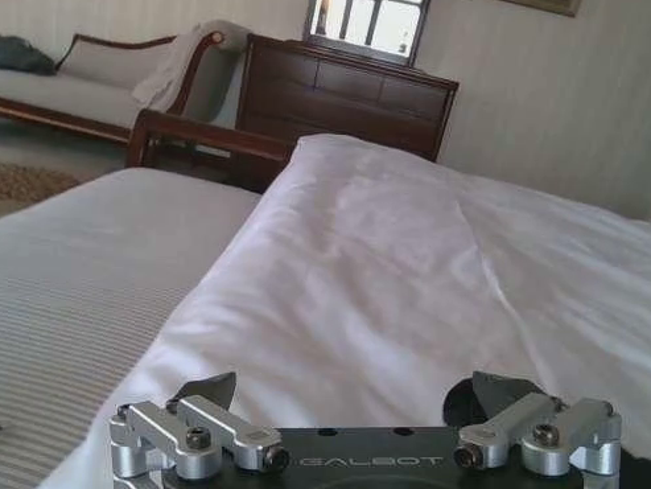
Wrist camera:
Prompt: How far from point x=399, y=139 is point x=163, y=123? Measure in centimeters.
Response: My estimate is 169.5 centimeters.

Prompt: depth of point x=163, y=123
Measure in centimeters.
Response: It's roughly 149.0 centimeters from the lens.

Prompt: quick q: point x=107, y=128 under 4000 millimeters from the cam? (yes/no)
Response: yes

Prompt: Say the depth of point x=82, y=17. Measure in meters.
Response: I'd say 3.278 meters.

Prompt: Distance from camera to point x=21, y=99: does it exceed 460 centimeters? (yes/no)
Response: no

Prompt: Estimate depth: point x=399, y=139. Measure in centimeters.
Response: Close to 292.3 centimeters.

